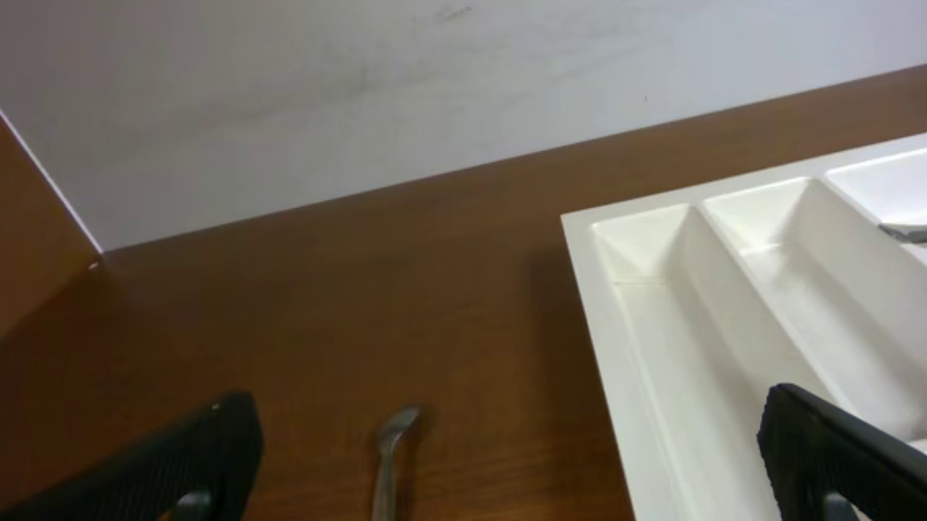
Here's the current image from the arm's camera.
(1) If the gripper were to line up with the utensil at (x=390, y=431), would it shift left or right?
Solution: Left
(2) Given the gripper's current pointing direction, how far ahead of the fingertips is the utensil at (x=390, y=431) in cm?
Solution: 15.7 cm
